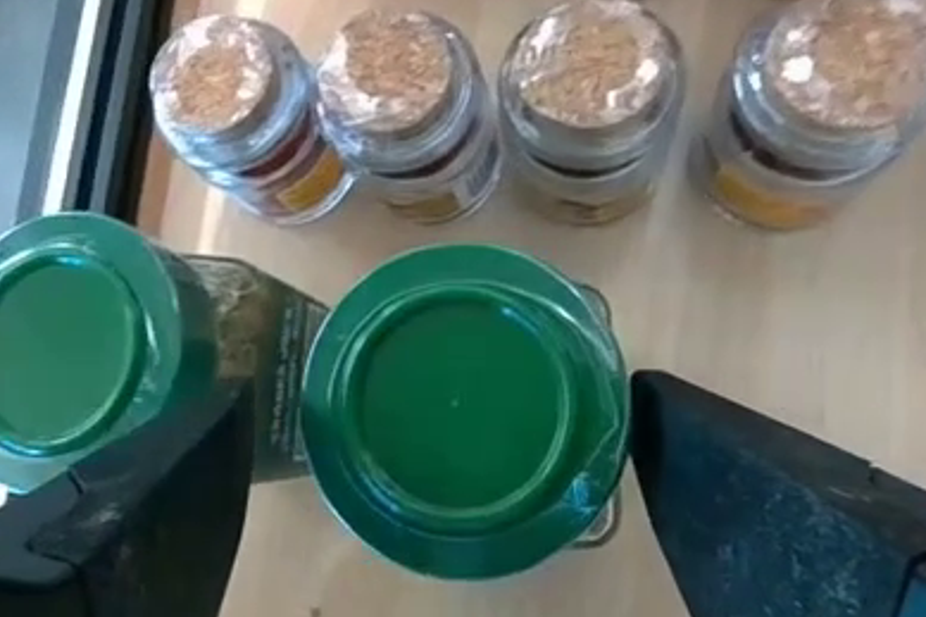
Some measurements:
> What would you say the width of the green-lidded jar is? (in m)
around 0.042 meters
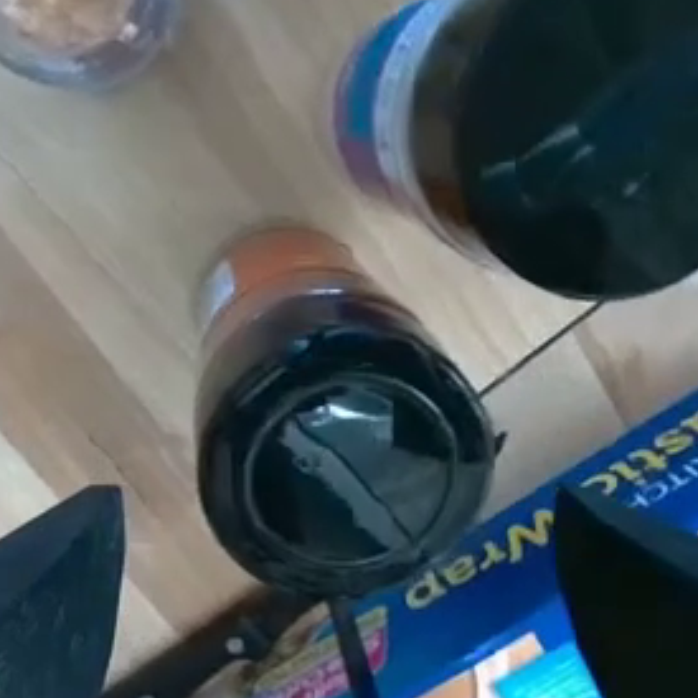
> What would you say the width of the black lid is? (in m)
around 0.043 meters
